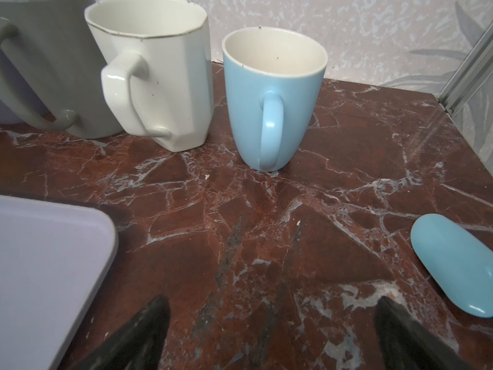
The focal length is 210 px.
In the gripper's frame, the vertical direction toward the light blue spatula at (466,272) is down.
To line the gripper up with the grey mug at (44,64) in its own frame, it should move 18.0 cm to the left and 9.5 cm up.
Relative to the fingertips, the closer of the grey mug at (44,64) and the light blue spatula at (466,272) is the light blue spatula.
